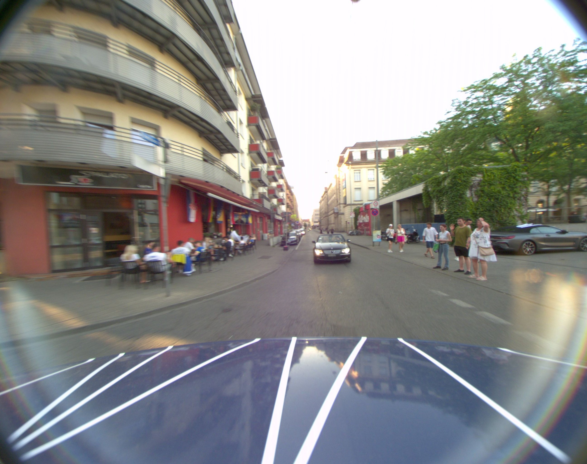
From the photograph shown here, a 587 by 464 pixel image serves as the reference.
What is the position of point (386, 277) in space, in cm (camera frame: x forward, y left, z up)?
(713, -316, -149)

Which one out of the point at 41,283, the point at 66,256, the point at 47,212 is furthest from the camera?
the point at 66,256

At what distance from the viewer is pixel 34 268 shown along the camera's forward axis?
24.2 feet

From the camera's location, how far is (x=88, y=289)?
6.25 meters

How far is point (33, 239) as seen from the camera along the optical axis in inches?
290

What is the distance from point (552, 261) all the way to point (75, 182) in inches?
712

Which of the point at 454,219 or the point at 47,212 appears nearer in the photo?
the point at 47,212

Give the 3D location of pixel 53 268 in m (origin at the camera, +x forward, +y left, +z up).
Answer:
(7.59, 8.89, -1.27)

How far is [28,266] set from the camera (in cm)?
741

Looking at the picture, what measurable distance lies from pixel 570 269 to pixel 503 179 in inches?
321

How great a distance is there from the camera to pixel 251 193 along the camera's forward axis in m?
21.5

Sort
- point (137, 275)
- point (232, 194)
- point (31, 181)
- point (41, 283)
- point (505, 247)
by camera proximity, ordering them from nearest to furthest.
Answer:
point (137, 275), point (31, 181), point (41, 283), point (505, 247), point (232, 194)

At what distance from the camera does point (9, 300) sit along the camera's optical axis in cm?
544

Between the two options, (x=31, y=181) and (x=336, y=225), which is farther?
(x=336, y=225)

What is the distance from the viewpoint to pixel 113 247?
34.7 feet

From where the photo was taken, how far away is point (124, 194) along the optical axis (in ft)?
26.9

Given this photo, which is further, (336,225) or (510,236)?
(336,225)

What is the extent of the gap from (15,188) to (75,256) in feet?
9.59

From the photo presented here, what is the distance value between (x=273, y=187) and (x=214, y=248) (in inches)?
849

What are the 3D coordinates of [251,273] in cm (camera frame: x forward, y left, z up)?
(831, 176, -158)

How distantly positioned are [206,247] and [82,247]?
180 inches

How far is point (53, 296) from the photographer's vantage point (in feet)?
18.7

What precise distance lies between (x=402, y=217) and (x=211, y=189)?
20229 millimetres
